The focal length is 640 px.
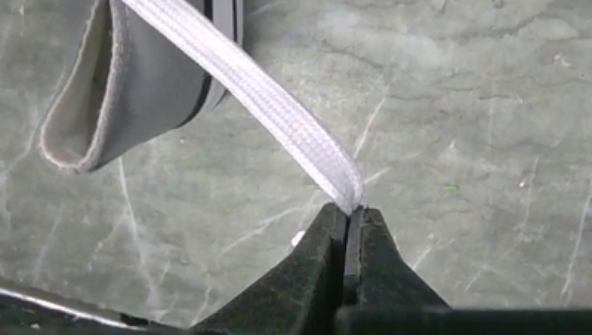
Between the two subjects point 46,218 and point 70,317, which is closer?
point 46,218

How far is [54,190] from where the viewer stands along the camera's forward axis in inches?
12.94

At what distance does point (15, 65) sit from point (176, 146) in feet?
0.269

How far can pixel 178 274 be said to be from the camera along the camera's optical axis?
0.326 meters

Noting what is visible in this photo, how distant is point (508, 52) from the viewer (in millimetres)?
229

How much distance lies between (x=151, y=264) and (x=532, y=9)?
21.6cm

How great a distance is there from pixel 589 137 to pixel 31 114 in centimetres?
24.6

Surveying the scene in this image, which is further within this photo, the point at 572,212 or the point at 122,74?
the point at 572,212

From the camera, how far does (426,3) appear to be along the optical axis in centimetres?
23.1

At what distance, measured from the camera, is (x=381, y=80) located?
9.82 inches

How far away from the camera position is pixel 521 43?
0.226 m

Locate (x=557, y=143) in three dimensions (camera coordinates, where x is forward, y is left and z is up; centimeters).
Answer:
(23.7, -10.1, 0.9)

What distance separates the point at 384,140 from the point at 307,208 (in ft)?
0.162

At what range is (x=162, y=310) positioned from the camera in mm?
340

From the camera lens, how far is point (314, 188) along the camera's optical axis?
28.0cm

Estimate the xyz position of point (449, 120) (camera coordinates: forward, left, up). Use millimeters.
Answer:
(248, -61, 18)

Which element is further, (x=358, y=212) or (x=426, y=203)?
(x=426, y=203)

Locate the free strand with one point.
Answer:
[215,67]
